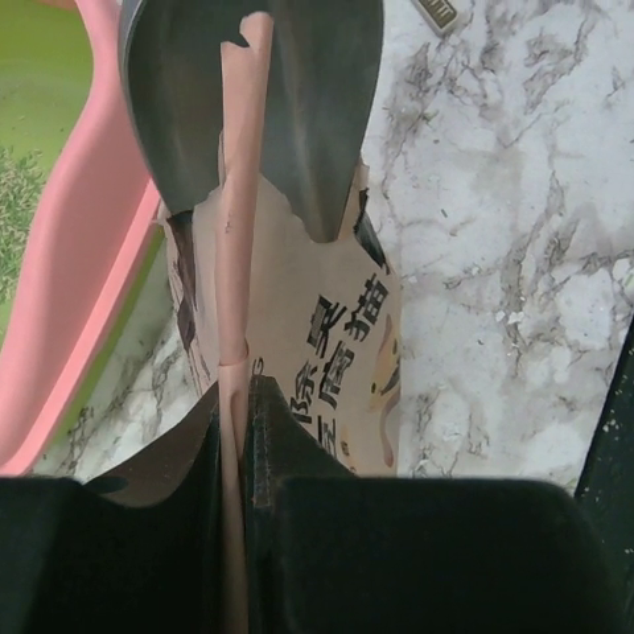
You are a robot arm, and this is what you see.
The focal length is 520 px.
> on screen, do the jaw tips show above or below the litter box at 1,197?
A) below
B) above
A
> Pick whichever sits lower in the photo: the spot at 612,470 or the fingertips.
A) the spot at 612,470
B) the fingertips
A
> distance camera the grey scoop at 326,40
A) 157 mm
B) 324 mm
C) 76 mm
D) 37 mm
A
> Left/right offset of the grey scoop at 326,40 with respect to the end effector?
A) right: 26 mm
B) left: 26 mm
A
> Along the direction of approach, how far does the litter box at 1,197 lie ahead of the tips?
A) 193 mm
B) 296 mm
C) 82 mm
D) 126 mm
B
